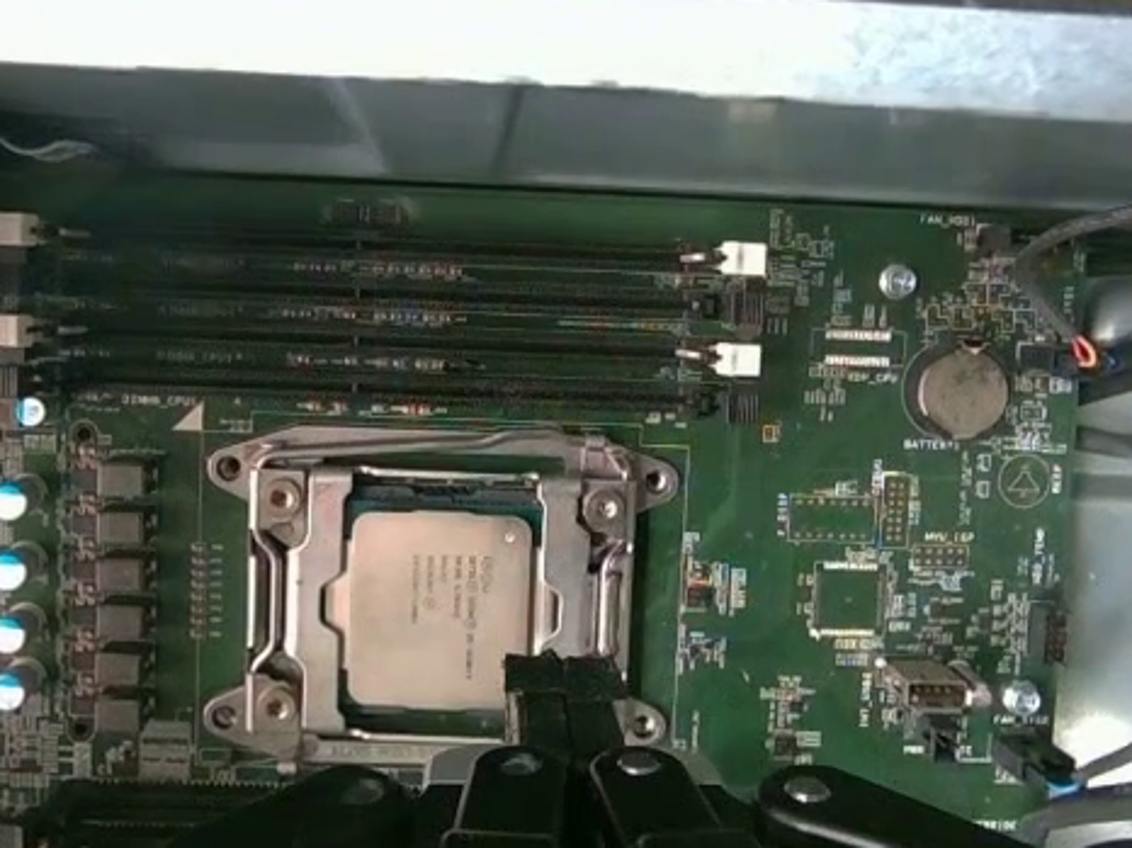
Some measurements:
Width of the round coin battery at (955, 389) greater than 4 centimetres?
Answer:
nope
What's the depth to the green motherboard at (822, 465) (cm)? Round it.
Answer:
22 centimetres
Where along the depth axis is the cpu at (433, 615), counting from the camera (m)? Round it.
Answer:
0.21 metres
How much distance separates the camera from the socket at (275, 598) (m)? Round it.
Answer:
0.21 metres
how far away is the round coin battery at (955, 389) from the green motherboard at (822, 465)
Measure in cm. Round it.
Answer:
3 centimetres
